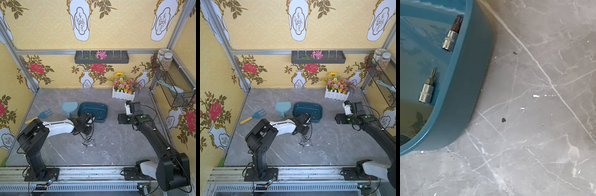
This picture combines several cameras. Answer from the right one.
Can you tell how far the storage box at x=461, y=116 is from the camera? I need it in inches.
9.8 inches
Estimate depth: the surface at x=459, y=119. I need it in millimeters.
247 millimeters
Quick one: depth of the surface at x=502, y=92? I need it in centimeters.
27.0 centimeters
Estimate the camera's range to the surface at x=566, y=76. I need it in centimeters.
24.7 centimeters
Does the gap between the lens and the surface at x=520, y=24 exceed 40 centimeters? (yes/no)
No
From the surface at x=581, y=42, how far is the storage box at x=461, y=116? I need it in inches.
5.2 inches
